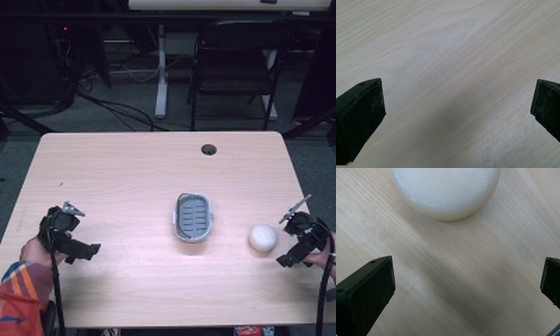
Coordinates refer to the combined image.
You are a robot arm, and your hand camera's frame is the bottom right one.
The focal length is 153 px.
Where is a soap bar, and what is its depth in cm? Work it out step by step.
Pixel: (446, 189)
Opposite edges: (401, 194), (491, 194)
Size in pixels = 491 - 401 = 90 px
Actual size: about 5.1 cm
Distance = focal length * actual size / size in pixels = 153 * 5.1 / 90 = 8.7 cm
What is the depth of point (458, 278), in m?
0.126
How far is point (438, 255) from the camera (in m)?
0.123
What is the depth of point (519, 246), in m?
0.122
